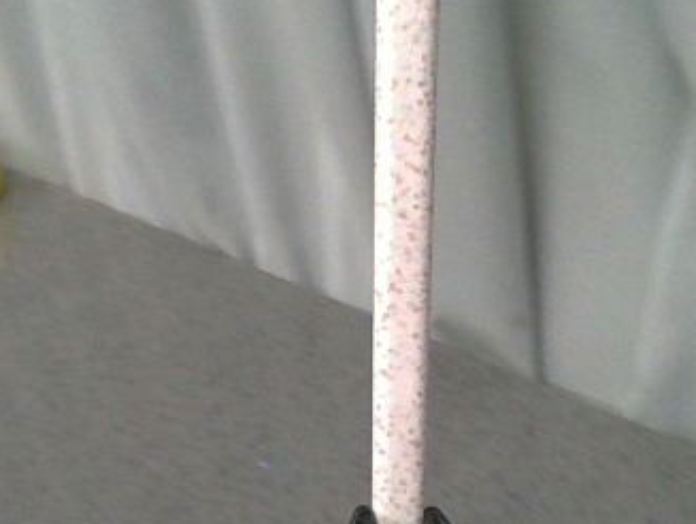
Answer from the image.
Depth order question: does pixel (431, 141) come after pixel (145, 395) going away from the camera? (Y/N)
N
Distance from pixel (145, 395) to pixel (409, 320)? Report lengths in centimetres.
47.9
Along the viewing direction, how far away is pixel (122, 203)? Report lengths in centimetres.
76.7
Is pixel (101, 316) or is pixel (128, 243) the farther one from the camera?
pixel (128, 243)
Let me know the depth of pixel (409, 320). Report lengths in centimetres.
8.6
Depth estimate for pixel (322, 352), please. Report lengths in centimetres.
55.7
